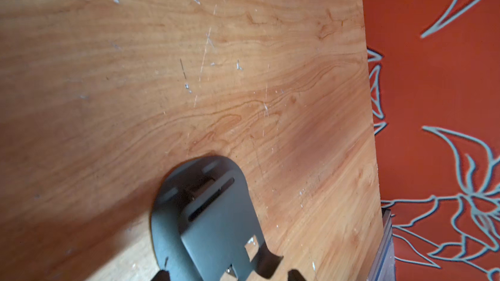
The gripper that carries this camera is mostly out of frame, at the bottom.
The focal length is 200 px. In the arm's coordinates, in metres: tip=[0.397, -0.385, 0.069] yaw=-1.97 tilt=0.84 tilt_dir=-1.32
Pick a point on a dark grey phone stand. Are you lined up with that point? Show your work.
Dark grey phone stand: at (205, 222)
Where the gripper would land, going straight down: (195, 259)
Offset right in the image ≈ 0.007 m
Offset up in the image ≈ 0.019 m
Image right, in the arm's axes = (cos(yaw), sin(yaw)) = (cos(-1.97), sin(-1.97)) = (-0.389, -0.921)
Image up, in the arm's axes = (-sin(yaw), cos(yaw)) = (0.921, -0.389)
Move = offset right × image right + offset up × image up = 0.007 × (-0.389, -0.921) + 0.019 × (0.921, -0.389) = (0.015, -0.014) m
Goal = tip + move = (0.397, -0.385) + (0.015, -0.014) = (0.412, -0.399) m
Length of the move = √(0.015² + (-0.014)²) = 0.021 m
Lined up (within 0.02 m)? 0.021 ≥ 0.02, so no
